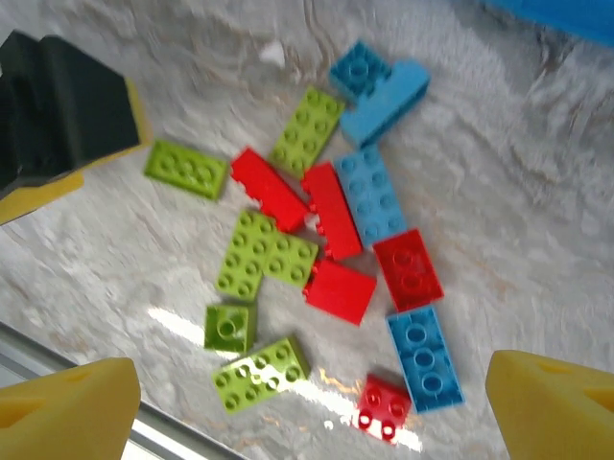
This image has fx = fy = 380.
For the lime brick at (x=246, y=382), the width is 0.031 m.
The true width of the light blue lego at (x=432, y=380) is 0.030 m.
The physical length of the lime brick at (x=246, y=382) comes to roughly 0.066 m.
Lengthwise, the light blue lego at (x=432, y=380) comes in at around 0.063 m.
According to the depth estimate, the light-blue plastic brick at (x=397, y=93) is 0.241 m from the camera.
